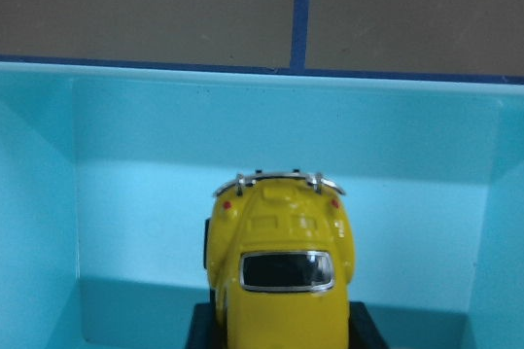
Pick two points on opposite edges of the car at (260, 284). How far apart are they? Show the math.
True span ≈ 4.2 cm
Endpoints: (210, 284), (346, 284)
Span in pixels = 346 − 210 = 136 px
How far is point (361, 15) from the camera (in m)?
0.294
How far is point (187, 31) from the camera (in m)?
0.311
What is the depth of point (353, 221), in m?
0.319
